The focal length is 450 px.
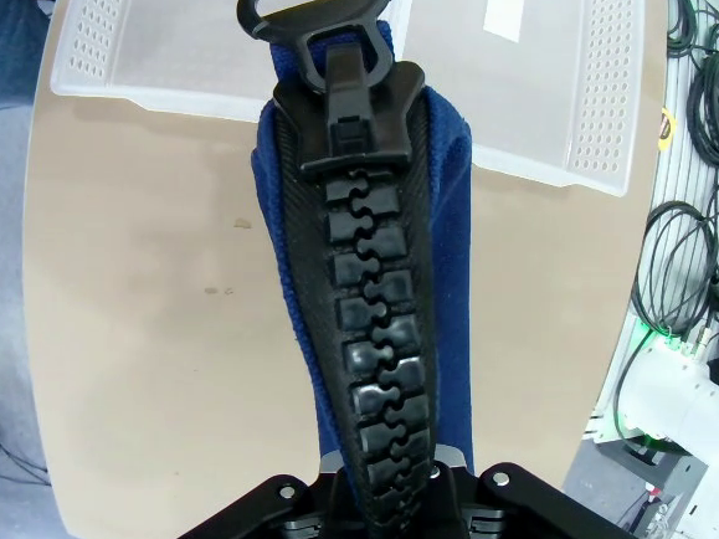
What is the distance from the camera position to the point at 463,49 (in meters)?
0.334

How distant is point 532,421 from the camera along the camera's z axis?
447 mm

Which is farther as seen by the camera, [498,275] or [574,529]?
[498,275]

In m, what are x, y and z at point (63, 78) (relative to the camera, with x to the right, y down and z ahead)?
(-0.184, -0.120, 0.219)

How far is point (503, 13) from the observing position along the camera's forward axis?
0.332 m

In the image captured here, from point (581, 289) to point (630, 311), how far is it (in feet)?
0.942

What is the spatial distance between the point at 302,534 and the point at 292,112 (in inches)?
3.84

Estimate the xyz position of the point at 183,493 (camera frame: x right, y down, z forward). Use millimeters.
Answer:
(-175, 222, 383)

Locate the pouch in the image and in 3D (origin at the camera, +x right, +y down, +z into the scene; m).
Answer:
[445,258], at (0.025, -0.003, 0.130)

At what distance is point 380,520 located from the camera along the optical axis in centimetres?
8.5

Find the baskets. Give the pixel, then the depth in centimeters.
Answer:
(101, 35), 24.9 centimeters

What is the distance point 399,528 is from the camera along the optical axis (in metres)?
0.086

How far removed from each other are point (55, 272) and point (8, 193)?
3.552ft

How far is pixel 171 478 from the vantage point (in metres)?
0.377

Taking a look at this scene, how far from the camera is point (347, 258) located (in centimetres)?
8.1

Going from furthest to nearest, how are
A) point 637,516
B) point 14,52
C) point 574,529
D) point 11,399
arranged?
point 637,516
point 11,399
point 14,52
point 574,529

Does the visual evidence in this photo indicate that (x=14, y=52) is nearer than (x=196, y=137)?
No

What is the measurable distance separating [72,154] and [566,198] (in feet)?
1.418

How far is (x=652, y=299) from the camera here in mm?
631
